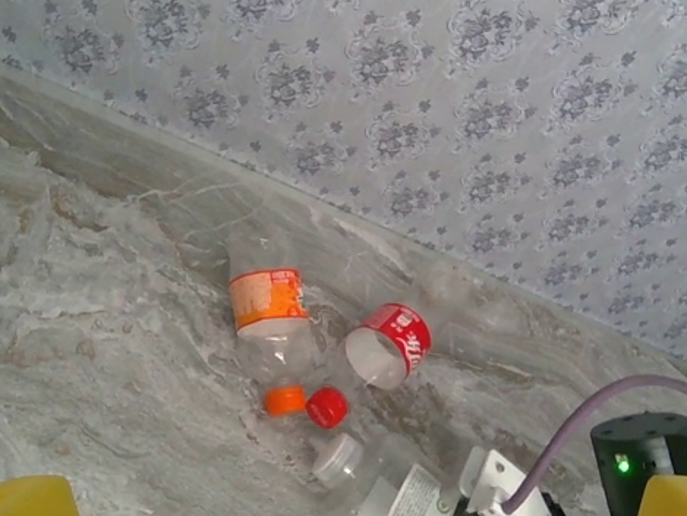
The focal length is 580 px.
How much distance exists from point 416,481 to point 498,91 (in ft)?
1.14

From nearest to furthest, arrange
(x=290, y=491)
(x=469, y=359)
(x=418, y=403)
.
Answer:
(x=290, y=491), (x=418, y=403), (x=469, y=359)

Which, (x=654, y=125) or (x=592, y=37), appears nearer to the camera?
(x=592, y=37)

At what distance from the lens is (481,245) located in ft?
2.24

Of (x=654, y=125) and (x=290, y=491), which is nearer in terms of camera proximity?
(x=290, y=491)

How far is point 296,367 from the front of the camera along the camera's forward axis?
465 millimetres

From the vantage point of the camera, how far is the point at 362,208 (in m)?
0.65

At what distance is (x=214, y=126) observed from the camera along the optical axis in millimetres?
573

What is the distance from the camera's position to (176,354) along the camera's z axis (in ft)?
1.46

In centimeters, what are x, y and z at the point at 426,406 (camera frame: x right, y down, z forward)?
(7.9, 14.1, 53.8)

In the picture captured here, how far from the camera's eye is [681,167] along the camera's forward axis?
0.57 m

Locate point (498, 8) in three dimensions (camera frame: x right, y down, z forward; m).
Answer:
(0.123, -0.198, 0.465)

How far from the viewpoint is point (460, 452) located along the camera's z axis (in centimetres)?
52.9

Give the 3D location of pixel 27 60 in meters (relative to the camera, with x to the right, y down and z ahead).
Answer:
(-0.285, -0.177, 0.527)

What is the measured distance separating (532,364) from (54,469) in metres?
0.49

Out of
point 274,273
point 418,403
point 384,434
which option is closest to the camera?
point 274,273

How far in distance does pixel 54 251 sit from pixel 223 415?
0.18m

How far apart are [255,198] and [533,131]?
0.905ft

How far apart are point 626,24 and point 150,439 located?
0.49 meters

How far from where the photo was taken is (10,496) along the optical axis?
0.259 feet

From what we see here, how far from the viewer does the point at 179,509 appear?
383 mm

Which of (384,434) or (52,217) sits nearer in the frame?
(52,217)

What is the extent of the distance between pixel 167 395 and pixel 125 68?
0.984ft
